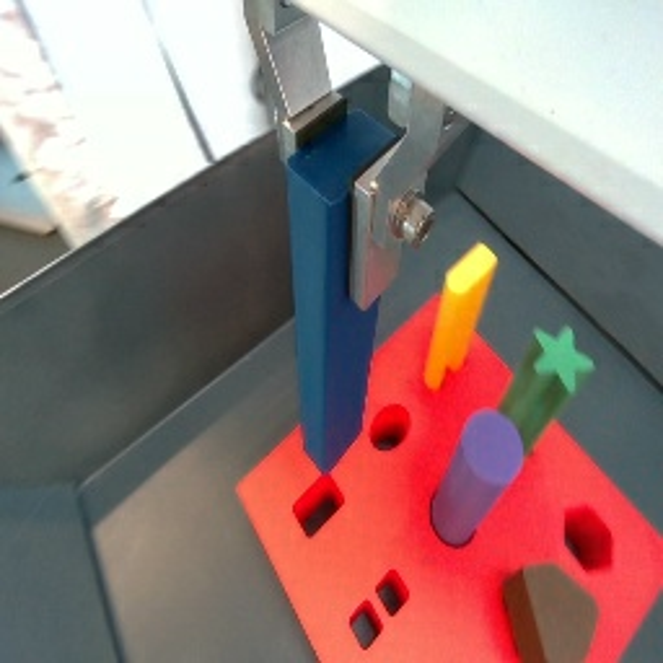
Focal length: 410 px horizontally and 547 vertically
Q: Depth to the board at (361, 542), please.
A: 30 cm
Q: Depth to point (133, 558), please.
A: 35 cm
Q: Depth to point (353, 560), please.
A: 29 cm
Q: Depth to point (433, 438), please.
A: 33 cm
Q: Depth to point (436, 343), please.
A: 31 cm
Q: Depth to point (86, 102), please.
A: 30 cm
